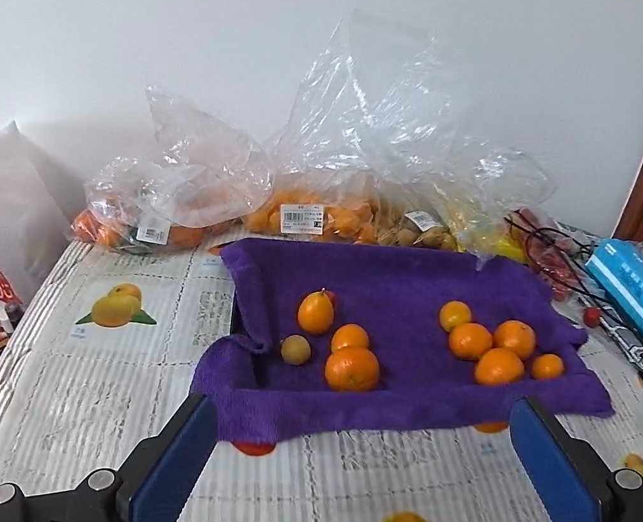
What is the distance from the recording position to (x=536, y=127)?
54.7cm

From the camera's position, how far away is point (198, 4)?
43.0 centimetres

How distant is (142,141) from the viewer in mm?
531

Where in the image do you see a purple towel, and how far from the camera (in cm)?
(397, 295), 42.5 cm

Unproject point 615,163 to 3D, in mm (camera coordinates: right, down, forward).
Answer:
(552, -201, 575)

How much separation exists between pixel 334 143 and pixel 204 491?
0.30 m

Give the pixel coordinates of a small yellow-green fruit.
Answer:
[296, 350]

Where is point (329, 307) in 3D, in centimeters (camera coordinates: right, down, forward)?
(0.7, 4.2, 35.1)

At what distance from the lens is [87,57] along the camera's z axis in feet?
1.47

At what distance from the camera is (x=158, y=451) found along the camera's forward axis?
3.11 inches

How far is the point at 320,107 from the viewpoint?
14.19 inches

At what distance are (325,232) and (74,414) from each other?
1.148 ft

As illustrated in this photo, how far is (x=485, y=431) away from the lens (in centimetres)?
28.7

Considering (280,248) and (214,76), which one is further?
(214,76)

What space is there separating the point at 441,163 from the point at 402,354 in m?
0.18

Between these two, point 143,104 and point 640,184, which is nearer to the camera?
point 143,104

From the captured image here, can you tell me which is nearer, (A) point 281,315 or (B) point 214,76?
(A) point 281,315

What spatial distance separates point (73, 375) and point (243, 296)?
17.7 cm

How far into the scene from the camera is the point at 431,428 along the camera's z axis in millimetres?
285
